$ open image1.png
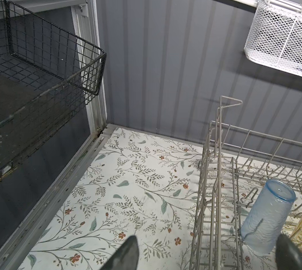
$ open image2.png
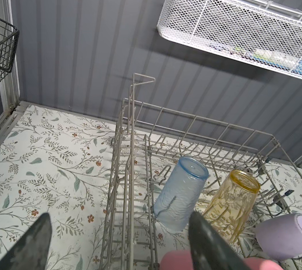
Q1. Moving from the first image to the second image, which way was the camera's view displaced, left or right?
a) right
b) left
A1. a

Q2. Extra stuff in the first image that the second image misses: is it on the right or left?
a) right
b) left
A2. b

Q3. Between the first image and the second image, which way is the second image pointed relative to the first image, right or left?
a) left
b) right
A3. b

